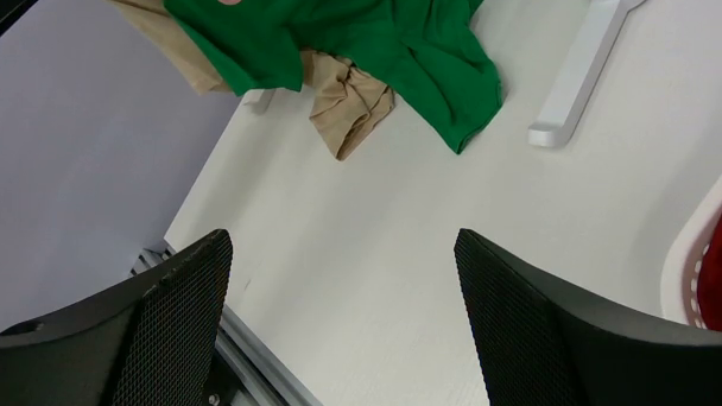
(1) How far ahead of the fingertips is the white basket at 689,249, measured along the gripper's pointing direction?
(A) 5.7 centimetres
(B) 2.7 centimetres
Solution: (A) 5.7 centimetres
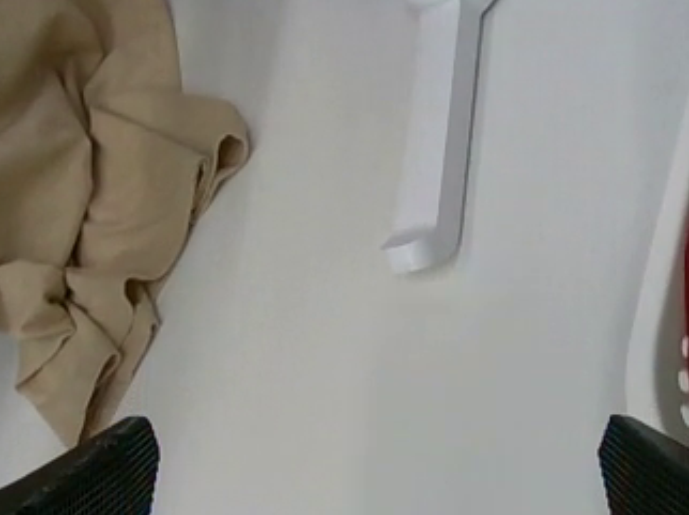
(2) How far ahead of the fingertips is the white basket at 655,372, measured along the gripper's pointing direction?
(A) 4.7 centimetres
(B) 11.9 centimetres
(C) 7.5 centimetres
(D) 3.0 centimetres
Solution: (C) 7.5 centimetres
